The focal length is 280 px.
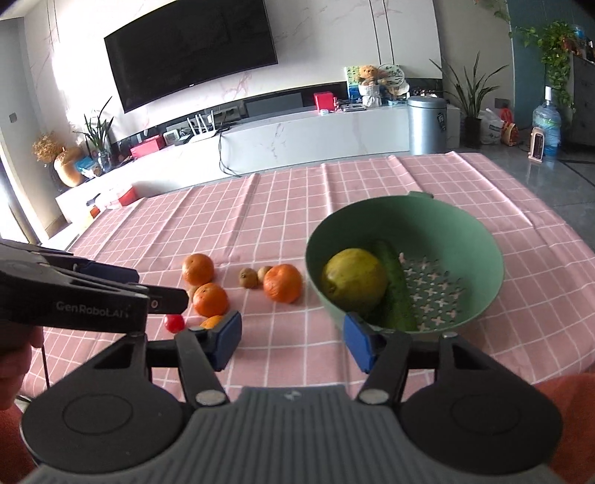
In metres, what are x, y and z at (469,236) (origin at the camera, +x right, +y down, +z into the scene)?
(0.191, -0.016, 0.261)

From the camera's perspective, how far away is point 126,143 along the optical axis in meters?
1.885

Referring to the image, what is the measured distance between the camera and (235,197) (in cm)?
58.7

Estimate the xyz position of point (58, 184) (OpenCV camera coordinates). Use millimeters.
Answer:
(-2152, -607, 1808)

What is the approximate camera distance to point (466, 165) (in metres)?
0.529

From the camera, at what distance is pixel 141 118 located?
5.747ft

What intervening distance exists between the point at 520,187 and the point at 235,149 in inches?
63.91

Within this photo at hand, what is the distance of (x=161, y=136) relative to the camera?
1831mm

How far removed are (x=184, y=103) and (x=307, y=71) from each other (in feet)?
2.970

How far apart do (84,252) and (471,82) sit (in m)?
2.462

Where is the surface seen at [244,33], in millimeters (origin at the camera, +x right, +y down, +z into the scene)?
(-311, -1356, 1332)

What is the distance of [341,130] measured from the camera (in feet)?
5.329

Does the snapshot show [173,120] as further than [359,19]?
Yes

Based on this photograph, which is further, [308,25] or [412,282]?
[308,25]

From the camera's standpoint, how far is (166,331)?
1.032ft

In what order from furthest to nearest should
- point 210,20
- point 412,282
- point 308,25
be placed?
point 308,25 > point 210,20 > point 412,282

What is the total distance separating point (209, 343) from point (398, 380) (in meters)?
0.067

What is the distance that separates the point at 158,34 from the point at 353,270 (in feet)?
6.659

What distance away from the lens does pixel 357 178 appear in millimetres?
552

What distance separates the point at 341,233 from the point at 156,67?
76.13 inches

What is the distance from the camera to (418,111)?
133.3cm

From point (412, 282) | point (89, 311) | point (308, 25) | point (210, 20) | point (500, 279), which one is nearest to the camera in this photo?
point (89, 311)
